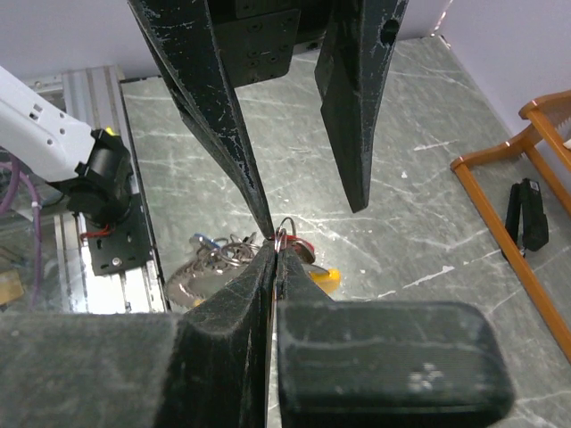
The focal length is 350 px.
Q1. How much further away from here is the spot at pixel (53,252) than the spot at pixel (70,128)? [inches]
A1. 4.8 inches.

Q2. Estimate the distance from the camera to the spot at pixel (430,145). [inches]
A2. 26.4 inches.

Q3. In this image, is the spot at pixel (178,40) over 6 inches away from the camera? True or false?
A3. False.

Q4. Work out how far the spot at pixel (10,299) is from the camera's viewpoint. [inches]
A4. 18.0 inches.

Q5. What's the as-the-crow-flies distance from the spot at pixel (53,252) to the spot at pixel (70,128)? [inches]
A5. 8.5 inches.

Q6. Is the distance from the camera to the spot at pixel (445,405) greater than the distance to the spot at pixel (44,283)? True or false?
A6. False.

